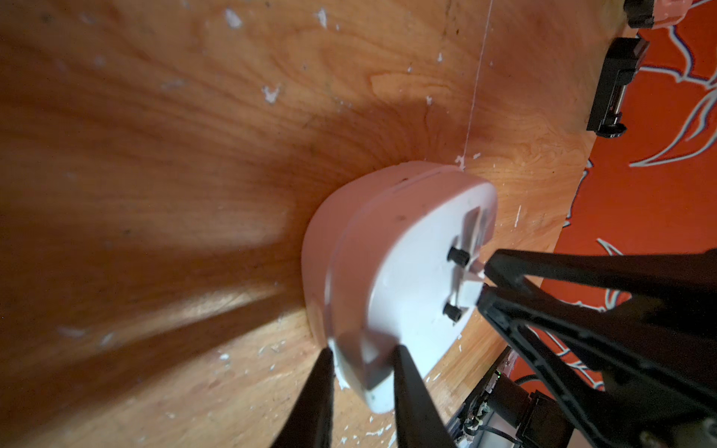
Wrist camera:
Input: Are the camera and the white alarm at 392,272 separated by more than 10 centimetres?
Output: no
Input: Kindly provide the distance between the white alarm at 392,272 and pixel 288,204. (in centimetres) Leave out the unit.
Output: 4.1
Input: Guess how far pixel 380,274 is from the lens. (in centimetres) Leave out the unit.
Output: 7.8
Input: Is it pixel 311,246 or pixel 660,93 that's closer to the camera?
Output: pixel 311,246
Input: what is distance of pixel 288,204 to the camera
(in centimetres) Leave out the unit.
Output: 8.8
